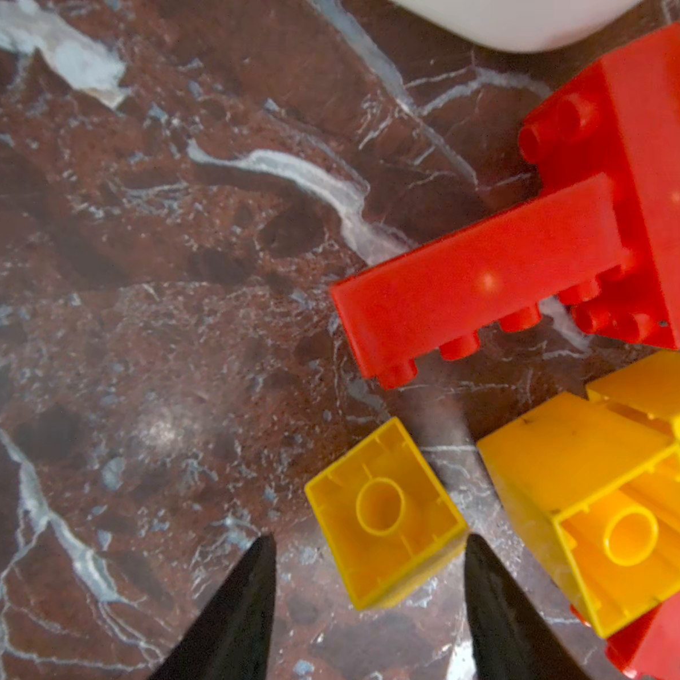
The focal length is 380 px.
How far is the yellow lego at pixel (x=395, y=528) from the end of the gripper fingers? ~0.4 in.
